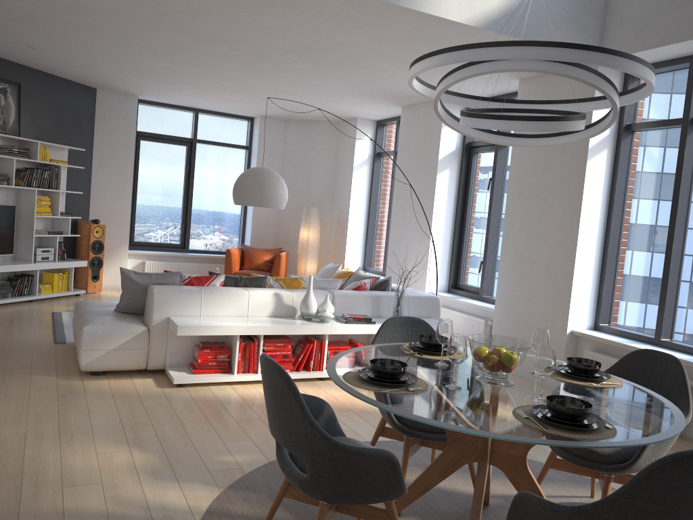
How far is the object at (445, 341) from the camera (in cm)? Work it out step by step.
Opposite edges: (444, 318), (443, 368)
Real size: about 23.9 cm
Size in the image = sqrt((444 - 443)^2 + (368 - 318)^2) = 50 px
Focal length: about 600 px
Depth = focal length * real size / size in the image = 600 * 23.9 / 50 = 286.8 cm
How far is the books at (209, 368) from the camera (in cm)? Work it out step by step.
Opposite edges: (187, 368), (230, 369)
Real size: about 34.9 cm
Size in the image = sqrt((230 - 187)^2 + (369 - 368)^2) = 43 px
Depth = focal length * real size / size in the image = 600 * 34.9 / 43 = 487.0 cm
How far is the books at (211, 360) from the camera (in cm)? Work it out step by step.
Opposite edges: (193, 360), (229, 360)
Real size: about 29.8 cm
Size in the image = 229 - 193 = 36 px
Depth = focal length * real size / size in the image = 600 * 29.8 / 36 = 496.7 cm
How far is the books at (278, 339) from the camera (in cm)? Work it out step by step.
Opposite edges: (263, 339), (292, 340)
Real size: about 25.3 cm
Size in the image = sqrt((292 - 263)^2 + (340 - 339)^2) = 29 px
Depth = focal length * real size / size in the image = 600 * 25.3 / 29 = 523.4 cm
